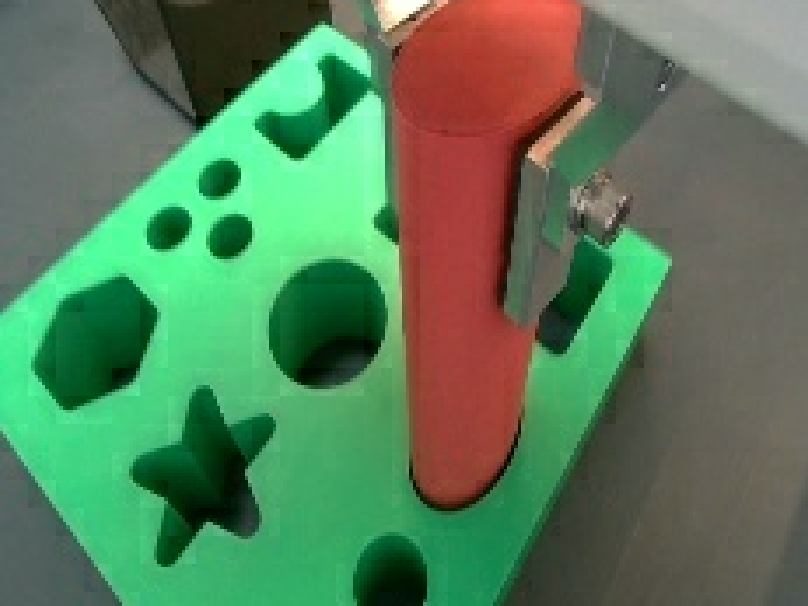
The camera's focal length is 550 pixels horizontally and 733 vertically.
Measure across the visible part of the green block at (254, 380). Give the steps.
Actual size ≈ 23.3 cm
Edges: (69, 255), (518, 559)
Apparent size = √((518 − 69)² + (559 − 255)²) = 542 px
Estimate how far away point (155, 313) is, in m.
0.26
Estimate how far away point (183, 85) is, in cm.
38.2
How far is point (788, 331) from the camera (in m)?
0.30
